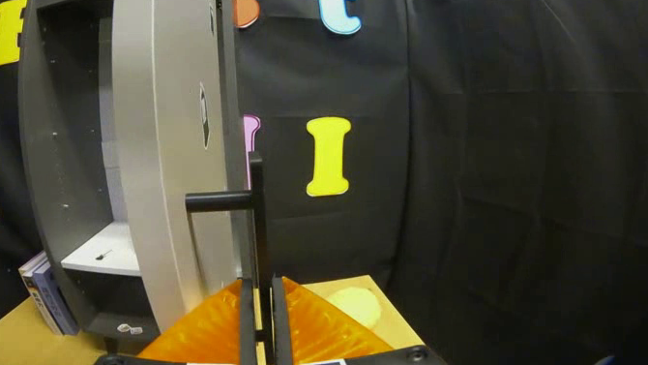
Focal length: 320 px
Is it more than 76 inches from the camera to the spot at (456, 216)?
no
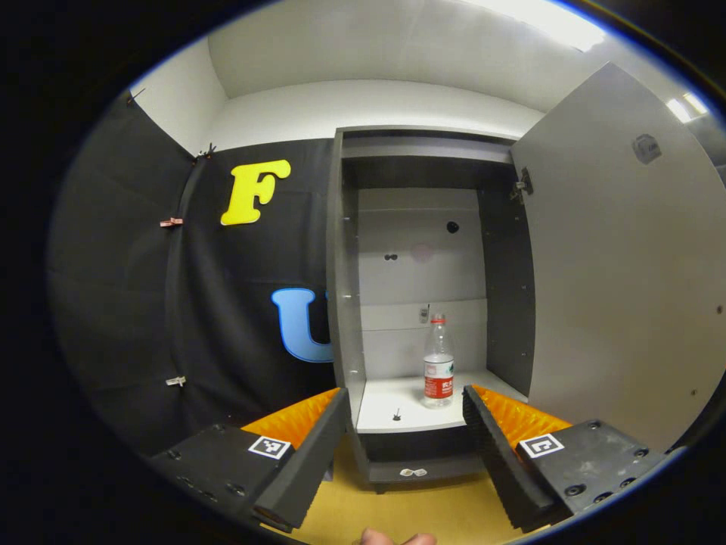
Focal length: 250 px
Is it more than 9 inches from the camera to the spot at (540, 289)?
yes
